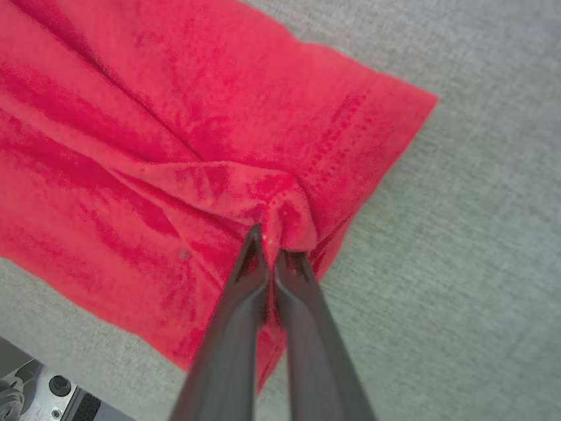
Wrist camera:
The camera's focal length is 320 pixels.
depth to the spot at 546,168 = 10.3 cm
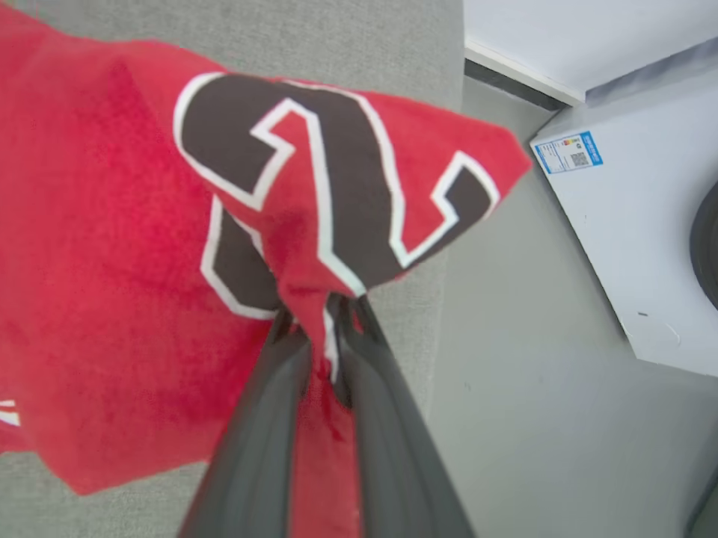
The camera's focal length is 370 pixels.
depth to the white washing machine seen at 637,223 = 73.7 cm
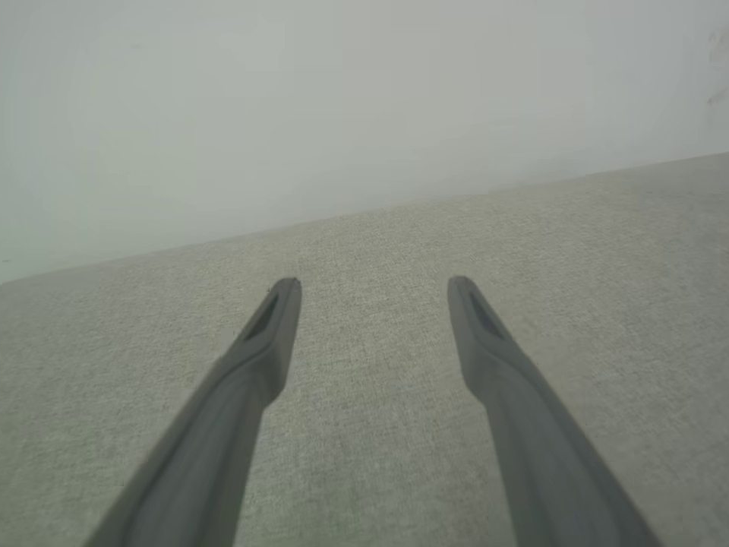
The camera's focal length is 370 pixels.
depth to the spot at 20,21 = 38.1 cm
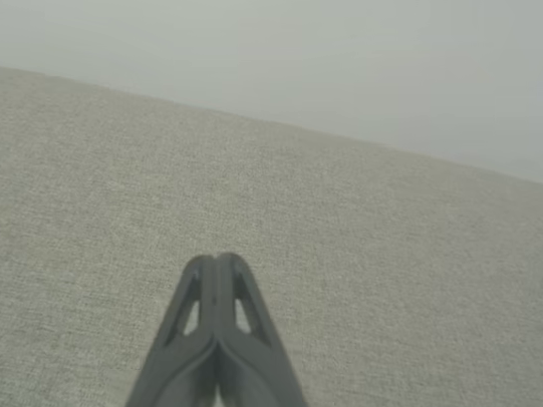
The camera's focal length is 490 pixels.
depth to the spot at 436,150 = 72.4 cm
